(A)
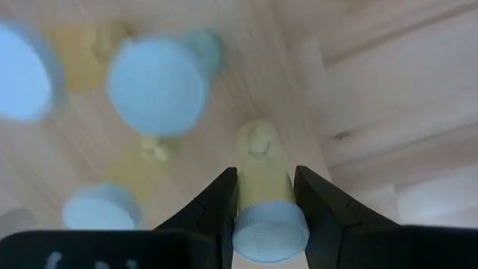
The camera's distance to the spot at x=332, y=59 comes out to 7in.
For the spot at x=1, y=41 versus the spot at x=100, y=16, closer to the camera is the spot at x=1, y=41.
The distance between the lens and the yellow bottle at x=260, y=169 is 4in.
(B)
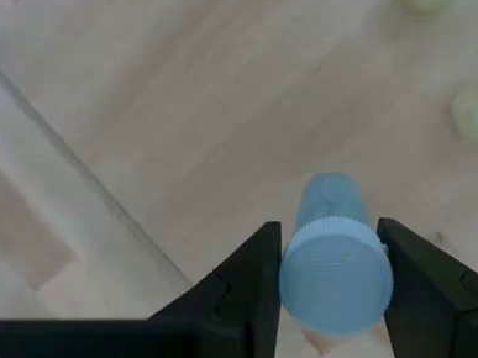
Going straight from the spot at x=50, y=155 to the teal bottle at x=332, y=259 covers 9in.
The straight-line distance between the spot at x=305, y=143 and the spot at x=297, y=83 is 1in.
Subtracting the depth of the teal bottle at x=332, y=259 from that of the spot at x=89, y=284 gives 8in.
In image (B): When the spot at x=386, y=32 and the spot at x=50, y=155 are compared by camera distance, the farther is the spot at x=50, y=155.
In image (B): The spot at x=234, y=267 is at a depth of 3in.
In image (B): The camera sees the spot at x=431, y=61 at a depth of 6in.
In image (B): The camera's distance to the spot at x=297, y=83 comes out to 6in.
